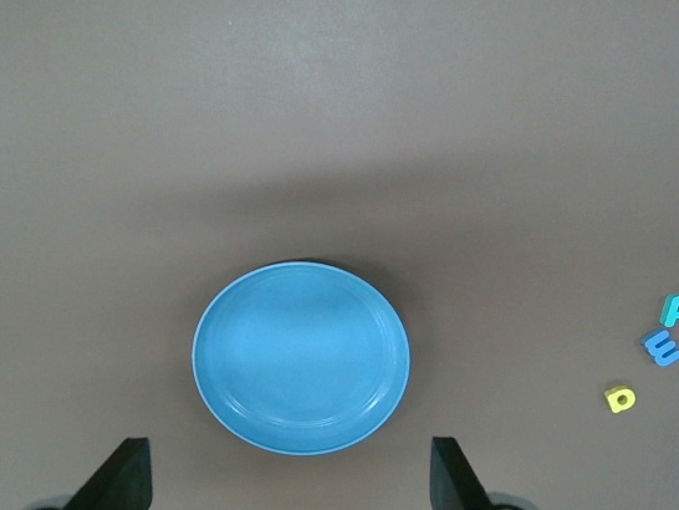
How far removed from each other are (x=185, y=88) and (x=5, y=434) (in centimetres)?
39.4

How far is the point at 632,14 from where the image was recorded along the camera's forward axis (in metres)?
0.387

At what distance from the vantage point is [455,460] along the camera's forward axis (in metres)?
0.130

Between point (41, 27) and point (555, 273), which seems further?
point (555, 273)

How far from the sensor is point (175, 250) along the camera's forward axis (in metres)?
0.426

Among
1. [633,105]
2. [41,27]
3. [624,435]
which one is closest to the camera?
[41,27]

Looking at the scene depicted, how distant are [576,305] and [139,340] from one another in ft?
1.351

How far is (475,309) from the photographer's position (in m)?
0.451

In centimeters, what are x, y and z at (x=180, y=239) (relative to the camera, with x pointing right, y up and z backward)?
(-14.1, 1.4, -42.4)

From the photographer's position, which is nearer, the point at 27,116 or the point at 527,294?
the point at 27,116

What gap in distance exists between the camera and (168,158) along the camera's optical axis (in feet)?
1.326

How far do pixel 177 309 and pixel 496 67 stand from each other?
34.6 centimetres

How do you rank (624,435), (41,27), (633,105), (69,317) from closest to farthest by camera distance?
1. (41,27)
2. (633,105)
3. (69,317)
4. (624,435)

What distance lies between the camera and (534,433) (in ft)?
1.612

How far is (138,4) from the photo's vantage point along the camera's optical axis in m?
0.371

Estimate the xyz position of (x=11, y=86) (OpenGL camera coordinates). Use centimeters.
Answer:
(-26.8, 13.8, -38.4)

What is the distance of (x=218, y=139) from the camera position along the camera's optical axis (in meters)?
0.402

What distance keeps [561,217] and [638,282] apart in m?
0.102

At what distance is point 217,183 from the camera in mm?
411

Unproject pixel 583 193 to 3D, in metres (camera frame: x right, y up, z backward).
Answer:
(0.212, 0.053, -0.425)

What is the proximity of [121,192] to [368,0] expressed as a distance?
0.844 feet

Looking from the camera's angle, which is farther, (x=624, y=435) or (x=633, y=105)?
(x=624, y=435)

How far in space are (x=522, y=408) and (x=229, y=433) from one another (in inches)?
11.66
